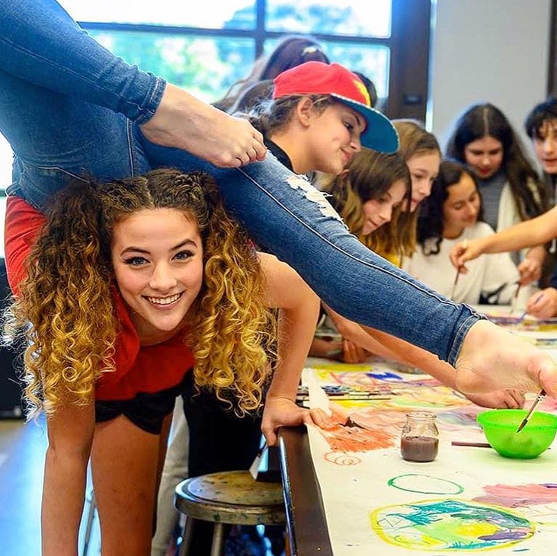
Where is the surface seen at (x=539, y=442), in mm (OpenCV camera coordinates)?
(453, 286, 1779)

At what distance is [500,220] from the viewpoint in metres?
4.14

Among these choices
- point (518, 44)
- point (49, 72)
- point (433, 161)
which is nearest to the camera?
point (49, 72)

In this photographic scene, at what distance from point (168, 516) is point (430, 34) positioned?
3.52 metres

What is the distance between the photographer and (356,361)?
2.74m

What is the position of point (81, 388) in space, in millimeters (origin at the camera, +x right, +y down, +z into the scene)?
(-297, 168, 1586)

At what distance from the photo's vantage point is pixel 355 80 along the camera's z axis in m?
2.20

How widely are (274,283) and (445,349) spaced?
0.48 metres

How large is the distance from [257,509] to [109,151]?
0.77 m

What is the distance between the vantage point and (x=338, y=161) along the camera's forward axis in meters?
2.18

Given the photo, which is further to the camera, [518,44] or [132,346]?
[518,44]

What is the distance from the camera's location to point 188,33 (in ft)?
18.2

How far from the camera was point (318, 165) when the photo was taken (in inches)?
86.9

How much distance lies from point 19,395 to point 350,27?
261cm

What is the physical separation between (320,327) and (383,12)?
3.10 metres

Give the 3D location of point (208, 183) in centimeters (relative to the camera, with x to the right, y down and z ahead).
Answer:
(-11, -15, 170)

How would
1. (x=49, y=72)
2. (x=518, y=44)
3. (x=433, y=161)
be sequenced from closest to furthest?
(x=49, y=72)
(x=433, y=161)
(x=518, y=44)

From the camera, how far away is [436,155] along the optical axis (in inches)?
124

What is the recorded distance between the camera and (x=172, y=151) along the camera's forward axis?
5.64 ft

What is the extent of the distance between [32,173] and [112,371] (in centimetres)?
35

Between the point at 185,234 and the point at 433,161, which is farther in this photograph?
the point at 433,161

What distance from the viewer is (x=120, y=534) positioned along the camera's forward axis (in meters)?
2.02

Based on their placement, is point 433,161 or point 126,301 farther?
point 433,161
